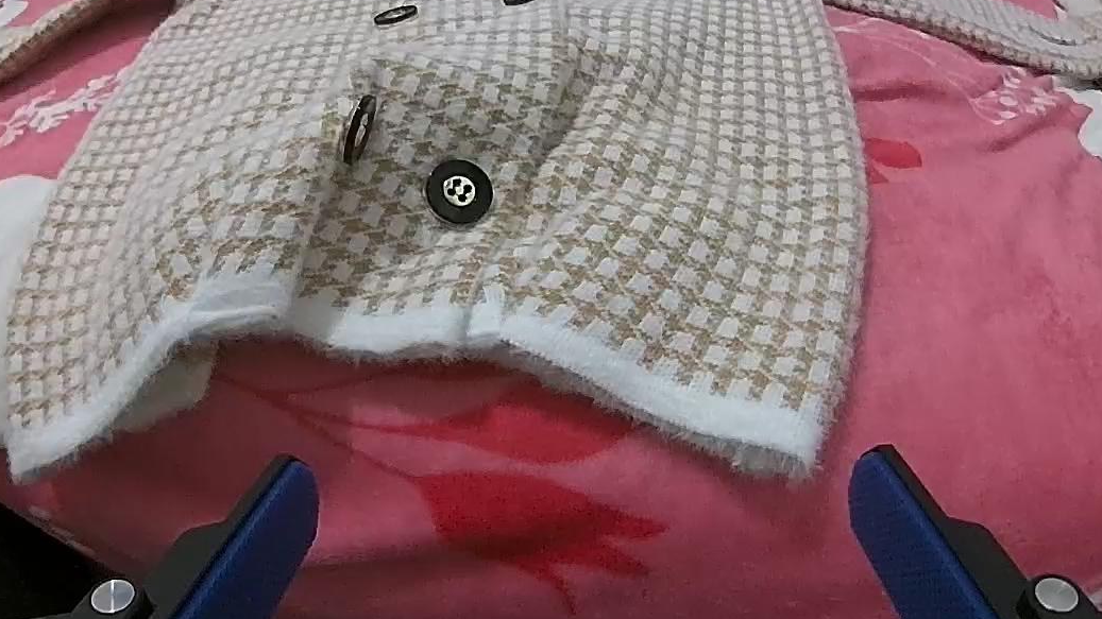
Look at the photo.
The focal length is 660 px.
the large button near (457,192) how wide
3 cm
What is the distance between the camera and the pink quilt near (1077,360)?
23 cm
